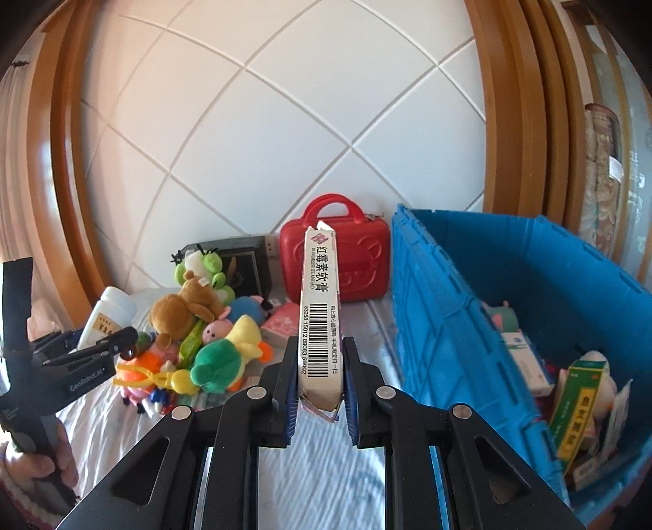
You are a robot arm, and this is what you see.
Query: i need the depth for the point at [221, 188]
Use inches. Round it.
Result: Roughly 28 in from the viewpoint.
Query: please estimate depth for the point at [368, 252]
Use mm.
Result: 625 mm or so.
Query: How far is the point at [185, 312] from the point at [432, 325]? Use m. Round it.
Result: approx 0.48 m
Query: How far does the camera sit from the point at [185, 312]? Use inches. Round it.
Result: 19 in.
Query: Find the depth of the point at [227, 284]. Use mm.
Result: 673 mm, roughly.
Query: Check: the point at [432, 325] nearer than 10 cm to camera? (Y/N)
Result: N
